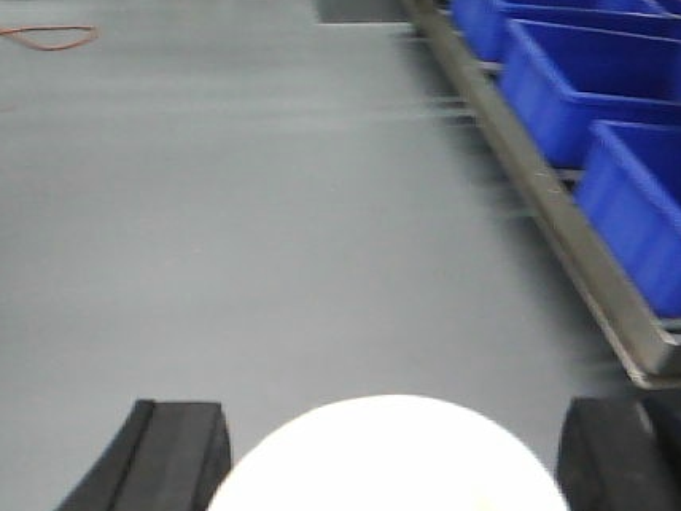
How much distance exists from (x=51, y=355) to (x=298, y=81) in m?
1.175

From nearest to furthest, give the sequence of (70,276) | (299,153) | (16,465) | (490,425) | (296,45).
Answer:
(490,425) < (16,465) < (70,276) < (299,153) < (296,45)

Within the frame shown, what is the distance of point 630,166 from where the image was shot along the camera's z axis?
4.198 feet

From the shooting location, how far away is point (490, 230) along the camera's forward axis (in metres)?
1.889

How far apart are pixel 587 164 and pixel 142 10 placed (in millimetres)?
1815

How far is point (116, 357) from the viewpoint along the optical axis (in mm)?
1549

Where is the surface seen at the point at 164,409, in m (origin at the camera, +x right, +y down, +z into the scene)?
(-0.027, 0.024, 0.125)

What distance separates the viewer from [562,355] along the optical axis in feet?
5.256

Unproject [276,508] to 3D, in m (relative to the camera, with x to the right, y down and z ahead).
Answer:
(-0.009, 0.037, 0.117)

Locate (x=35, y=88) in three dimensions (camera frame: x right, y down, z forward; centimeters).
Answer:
(-84.7, -46.8, 226.7)

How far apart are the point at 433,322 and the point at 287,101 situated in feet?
3.073

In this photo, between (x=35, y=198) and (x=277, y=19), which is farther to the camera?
(x=277, y=19)

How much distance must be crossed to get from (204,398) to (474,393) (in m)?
0.511

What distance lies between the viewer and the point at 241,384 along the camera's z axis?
1.510 metres

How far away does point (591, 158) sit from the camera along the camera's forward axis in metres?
1.405

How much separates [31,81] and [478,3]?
4.196 feet

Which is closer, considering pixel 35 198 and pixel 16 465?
pixel 16 465

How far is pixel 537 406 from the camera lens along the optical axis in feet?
4.911

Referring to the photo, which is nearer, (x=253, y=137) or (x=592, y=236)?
(x=592, y=236)

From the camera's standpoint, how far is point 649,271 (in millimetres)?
1250

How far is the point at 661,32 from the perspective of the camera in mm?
1874

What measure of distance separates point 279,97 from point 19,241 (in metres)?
0.850

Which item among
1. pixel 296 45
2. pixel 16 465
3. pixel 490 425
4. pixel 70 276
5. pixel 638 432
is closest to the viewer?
pixel 638 432
